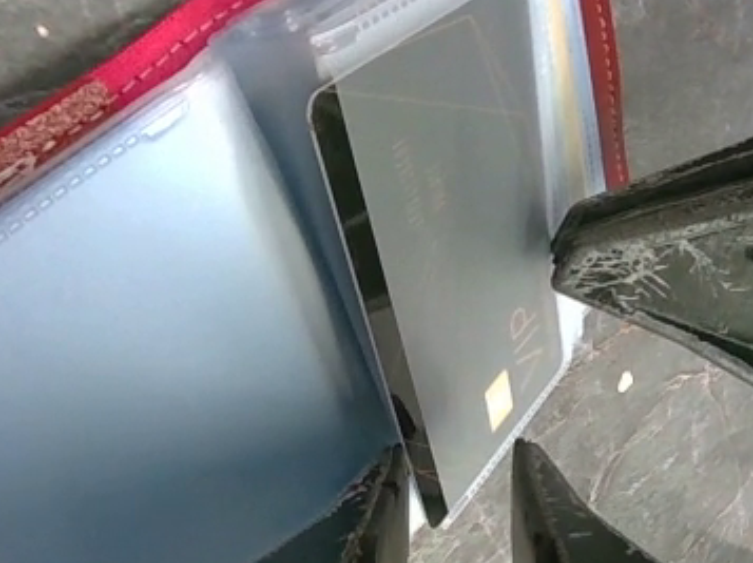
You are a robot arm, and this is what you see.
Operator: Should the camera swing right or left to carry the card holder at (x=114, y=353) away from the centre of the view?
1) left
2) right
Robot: 2
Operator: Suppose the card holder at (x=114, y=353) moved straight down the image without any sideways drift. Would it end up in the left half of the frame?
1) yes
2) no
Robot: 1
